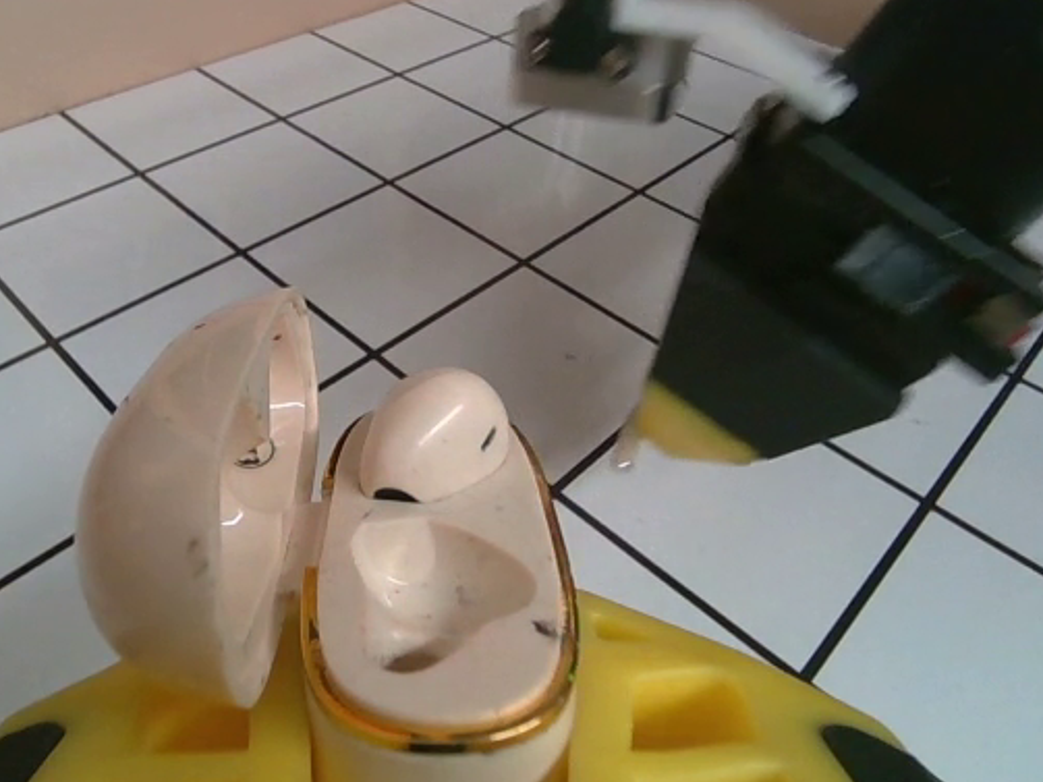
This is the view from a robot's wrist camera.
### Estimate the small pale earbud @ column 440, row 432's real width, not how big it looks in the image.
15 mm

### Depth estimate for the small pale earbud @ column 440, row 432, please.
82 mm

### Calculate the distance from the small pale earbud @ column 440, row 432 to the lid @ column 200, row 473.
29 mm

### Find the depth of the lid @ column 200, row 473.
59 mm

